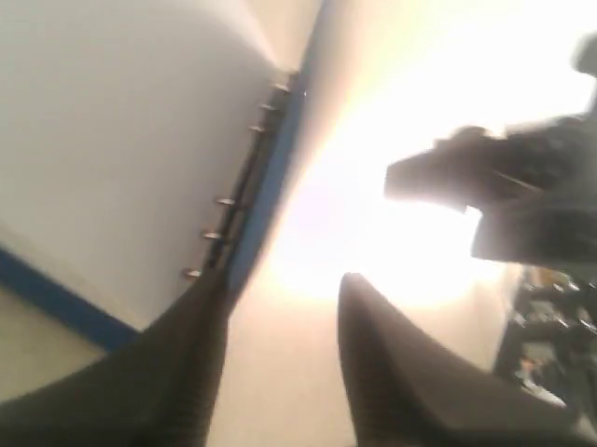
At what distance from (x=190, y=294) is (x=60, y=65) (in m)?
0.128

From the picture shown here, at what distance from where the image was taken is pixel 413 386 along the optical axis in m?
0.067

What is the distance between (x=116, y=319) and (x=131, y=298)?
14 millimetres

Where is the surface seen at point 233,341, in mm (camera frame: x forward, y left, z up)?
(225, 31, -68)

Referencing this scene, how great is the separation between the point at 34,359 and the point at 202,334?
8.8 centimetres

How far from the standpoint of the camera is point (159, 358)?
73mm

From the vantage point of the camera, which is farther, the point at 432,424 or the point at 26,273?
the point at 26,273

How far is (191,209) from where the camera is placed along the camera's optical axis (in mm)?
220

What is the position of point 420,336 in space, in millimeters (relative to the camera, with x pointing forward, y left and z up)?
(86, -23, -25)

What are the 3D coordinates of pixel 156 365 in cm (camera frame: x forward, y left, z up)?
(7.1, 2.1, -2.5)

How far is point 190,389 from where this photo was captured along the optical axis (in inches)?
3.03

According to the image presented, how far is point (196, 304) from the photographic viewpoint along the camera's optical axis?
0.309 ft

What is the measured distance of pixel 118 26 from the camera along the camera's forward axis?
20.7cm

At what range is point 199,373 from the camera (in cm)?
8.4

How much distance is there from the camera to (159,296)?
0.194m

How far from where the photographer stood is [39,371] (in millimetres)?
144

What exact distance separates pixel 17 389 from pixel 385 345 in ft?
0.381

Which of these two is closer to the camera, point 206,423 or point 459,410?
point 459,410

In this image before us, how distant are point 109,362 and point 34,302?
3.68 inches

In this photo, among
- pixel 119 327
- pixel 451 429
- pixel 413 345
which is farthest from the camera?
pixel 119 327

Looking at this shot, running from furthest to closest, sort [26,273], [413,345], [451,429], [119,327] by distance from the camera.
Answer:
[119,327], [26,273], [413,345], [451,429]

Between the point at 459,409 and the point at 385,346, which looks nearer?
the point at 459,409
